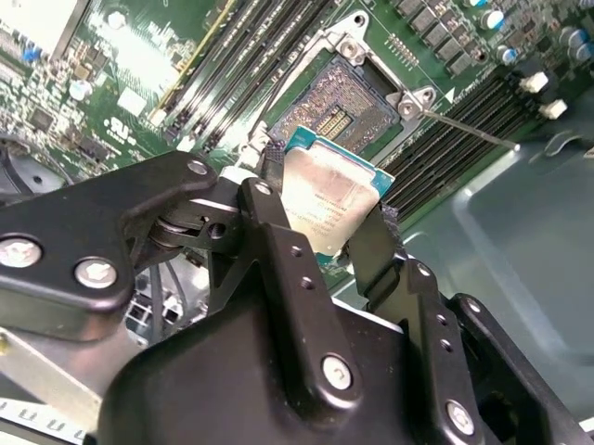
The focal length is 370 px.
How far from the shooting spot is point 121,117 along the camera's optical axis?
0.705 feet

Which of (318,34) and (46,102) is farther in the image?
(46,102)

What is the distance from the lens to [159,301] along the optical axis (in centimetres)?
22.5

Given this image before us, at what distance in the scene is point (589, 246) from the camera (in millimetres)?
157

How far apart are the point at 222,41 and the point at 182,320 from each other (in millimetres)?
217

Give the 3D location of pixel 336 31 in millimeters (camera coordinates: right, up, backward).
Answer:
(21, 97, -187)

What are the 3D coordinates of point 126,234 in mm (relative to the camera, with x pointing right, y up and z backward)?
(-36, -3, -77)

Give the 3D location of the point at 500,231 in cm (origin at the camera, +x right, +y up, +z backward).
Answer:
(11.2, -0.6, -19.9)

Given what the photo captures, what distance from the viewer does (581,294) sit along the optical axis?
0.15m

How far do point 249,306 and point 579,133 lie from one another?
207 mm

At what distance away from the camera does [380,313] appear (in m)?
0.12

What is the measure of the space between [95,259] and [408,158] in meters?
0.19

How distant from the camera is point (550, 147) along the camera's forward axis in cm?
20.0

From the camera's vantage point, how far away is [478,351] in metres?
0.10

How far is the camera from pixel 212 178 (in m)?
0.11

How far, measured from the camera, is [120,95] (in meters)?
0.21

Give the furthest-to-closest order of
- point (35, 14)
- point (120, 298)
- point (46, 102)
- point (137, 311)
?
point (137, 311) → point (46, 102) → point (35, 14) → point (120, 298)

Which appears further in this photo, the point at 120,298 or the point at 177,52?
the point at 177,52

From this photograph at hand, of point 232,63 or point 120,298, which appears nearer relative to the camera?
point 120,298

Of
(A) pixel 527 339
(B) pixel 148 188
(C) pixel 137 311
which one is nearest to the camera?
(B) pixel 148 188

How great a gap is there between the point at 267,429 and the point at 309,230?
0.340ft

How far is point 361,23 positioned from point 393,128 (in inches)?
2.33

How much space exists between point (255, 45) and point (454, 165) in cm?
13.6
